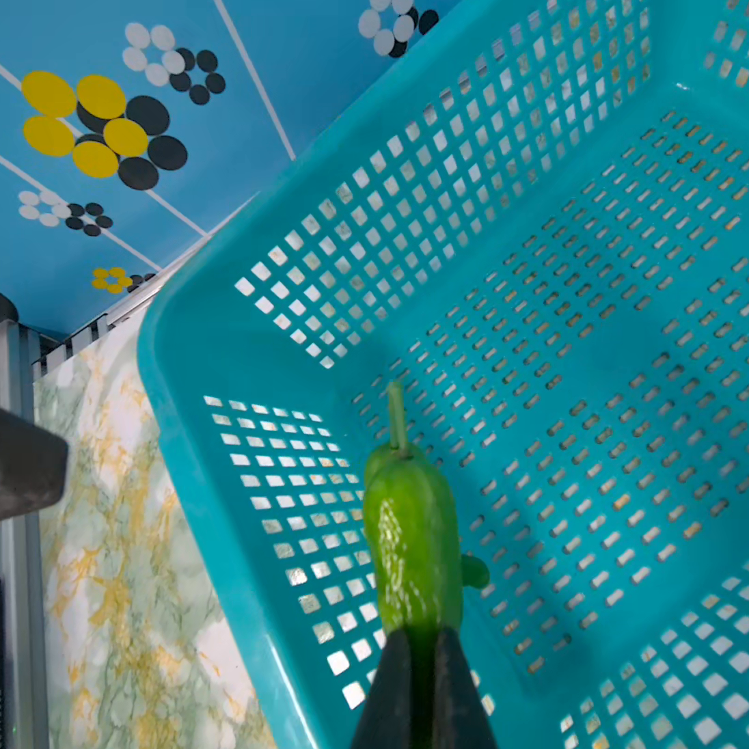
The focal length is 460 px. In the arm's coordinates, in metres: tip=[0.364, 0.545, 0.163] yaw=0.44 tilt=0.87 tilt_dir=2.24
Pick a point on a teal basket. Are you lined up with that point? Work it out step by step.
Teal basket: pixel (666, 225)
Going straight down, the gripper lands at: (483, 618)
Offset right in the picture ~ 0.110 m
Offset up in the picture ~ 0.185 m
Picture right, in the arm's axes = (cos(yaw), sin(yaw)) = (cos(0.44), sin(0.44)) = (0.905, 0.426)
Picture up, in the arm's axes = (-sin(yaw), cos(yaw)) = (-0.426, 0.905)
Move = offset right * picture right + offset up * picture up = 0.110 * (0.905, 0.426) + 0.185 * (-0.426, 0.905) = (0.021, 0.214) m
Target = tip + move = (0.364, 0.545) + (0.021, 0.214) = (0.385, 0.759) m
Length of the move = sqrt(0.021**2 + 0.214**2) = 0.215 m
Lined up (within 0.02 m)? 0.215 >= 0.02, so no
